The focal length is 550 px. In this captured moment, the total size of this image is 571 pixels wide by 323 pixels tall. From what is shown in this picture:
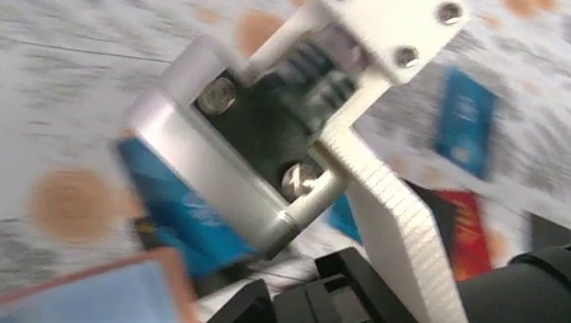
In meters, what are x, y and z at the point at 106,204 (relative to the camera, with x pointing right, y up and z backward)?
(-0.094, -0.022, -0.279)

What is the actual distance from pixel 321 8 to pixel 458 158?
34.2cm

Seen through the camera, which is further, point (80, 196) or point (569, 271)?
point (80, 196)

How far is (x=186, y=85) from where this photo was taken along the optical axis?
94 mm

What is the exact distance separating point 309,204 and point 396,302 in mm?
37

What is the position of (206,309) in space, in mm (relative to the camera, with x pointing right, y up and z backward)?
(-42, -78, -281)

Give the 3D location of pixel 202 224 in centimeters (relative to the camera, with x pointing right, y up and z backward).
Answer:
(-4.6, -3.5, -29.8)

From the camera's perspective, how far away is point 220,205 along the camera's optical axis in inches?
3.81

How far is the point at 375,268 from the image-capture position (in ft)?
0.421

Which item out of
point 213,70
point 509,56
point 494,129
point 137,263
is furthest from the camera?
point 509,56

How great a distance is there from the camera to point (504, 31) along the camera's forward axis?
0.502 metres

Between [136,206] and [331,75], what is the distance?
0.702 feet

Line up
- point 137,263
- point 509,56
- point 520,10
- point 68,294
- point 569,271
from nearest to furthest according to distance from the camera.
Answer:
point 569,271
point 68,294
point 137,263
point 509,56
point 520,10

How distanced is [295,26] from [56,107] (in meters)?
0.227

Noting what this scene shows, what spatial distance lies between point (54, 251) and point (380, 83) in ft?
0.701

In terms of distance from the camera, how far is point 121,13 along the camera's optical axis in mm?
329

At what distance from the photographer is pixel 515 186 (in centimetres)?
43.1

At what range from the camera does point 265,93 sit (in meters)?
0.094

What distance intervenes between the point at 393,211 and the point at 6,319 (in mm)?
207

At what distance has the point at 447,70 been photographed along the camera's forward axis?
44.7cm

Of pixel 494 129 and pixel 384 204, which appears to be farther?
pixel 494 129

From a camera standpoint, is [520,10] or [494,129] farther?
[520,10]

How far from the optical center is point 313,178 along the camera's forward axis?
3.86 inches
